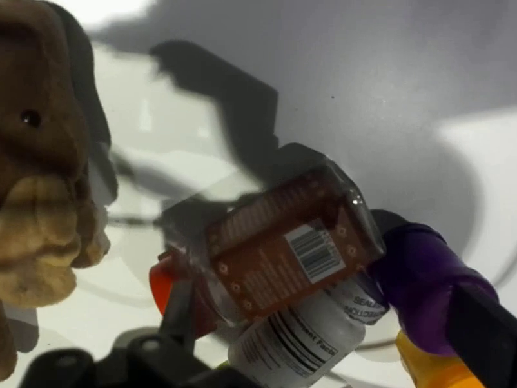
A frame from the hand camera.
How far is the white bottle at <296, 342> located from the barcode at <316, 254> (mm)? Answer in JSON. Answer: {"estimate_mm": 51}
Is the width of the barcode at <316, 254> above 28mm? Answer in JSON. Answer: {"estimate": false}
